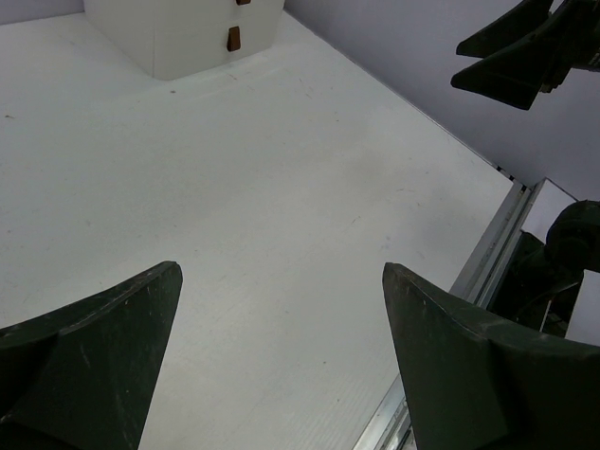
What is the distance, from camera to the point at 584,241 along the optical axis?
0.442 m

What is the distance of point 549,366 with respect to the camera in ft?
0.170

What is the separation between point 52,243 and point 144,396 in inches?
12.62

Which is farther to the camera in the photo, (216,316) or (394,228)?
(394,228)

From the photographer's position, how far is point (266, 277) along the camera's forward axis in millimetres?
422

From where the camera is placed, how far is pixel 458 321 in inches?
3.36

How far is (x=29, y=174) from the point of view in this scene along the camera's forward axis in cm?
40.0

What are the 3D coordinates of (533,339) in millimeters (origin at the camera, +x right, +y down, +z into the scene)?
(46, 23, 73)

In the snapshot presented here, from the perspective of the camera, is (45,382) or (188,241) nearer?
(45,382)

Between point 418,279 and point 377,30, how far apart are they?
784 millimetres

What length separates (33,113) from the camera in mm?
447

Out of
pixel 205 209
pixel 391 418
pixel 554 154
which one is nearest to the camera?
pixel 391 418

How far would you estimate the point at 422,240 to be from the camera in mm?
536

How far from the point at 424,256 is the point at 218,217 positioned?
28.4 centimetres

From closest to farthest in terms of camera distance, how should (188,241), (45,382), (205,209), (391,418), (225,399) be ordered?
(45,382) < (225,399) < (391,418) < (188,241) < (205,209)

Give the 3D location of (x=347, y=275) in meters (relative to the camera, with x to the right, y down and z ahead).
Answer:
(0.058, 0.062, 0.458)

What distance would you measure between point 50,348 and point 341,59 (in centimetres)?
79.1

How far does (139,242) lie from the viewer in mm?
397

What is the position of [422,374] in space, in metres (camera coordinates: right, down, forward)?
(0.035, 0.042, 0.105)

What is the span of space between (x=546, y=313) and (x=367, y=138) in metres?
0.372

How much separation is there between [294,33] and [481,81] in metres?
0.490

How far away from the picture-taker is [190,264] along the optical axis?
15.79 inches

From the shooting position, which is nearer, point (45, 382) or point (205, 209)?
point (45, 382)
